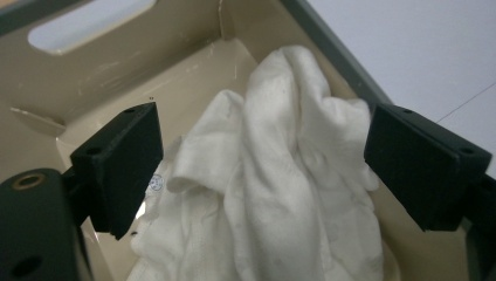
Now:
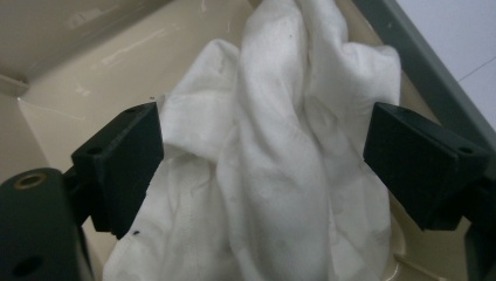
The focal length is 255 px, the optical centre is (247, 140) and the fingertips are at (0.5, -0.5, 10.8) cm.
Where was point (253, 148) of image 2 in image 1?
[254, 181]
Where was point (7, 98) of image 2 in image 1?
[47, 138]
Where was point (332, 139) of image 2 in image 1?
[324, 174]
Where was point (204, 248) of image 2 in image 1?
[212, 273]
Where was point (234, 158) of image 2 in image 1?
[239, 190]
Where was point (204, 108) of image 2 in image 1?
[214, 147]
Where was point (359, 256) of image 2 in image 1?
out of view
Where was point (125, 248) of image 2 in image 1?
[140, 273]
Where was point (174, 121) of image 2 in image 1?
[190, 158]
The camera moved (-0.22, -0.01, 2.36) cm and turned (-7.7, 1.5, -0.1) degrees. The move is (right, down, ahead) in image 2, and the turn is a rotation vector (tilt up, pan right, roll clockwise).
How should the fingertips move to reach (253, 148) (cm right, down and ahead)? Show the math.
In image 1: (254, 181)
Lens distortion: small
Without the rotation = (254, 181) rotated by (7.7, -1.5, 0.1) degrees = (247, 146)
Disparity in x = 247 - 253 = -6 px, too small to triangulate
Depth by eye ≈ 10.1 cm
Right of the camera = (x - centre x) · depth / focal length = (253 - 247) · 10.1 / 255 = 0.2 cm
Down from the camera = (y - centre y) · depth / focal length = (148 - 140) · 10.1 / 255 = 0.3 cm
Offset = (right, down, depth) - fingertips = (0.2, 0.3, 10.1) - (0.5, -0.5, 10.8) = (-0.3, 0.8, -0.7) cm
Between the fingers? yes
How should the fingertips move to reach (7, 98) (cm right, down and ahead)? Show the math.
In image 1: (47, 138)
Lens distortion: small
Without the rotation = (47, 138) rotated by (7.7, -1.5, 0.1) degrees = (34, 103)
Disparity in x = 34 - 7 = 27 px
Pixels from centre = 34 - 247 = -213 px
Depth = (focal length · move right - pixels from centre · move ahead) / disparity = (255 · (-0.22) - (-213) · 2.36) / 27 = (-56.1 - (-502.68)) / 27 = 446.58 / 27 = 16.5 cm
Right of the camera ≈ -15.7 cm
Down from the camera ≈ -2.7 cm
Offset = (right, down, depth) - fingertips = (-15.7, -2.7, 16.5) - (0.5, -0.5, 10.8) = (-16.2, -2.2, 5.7) cm
Between the fingers? no
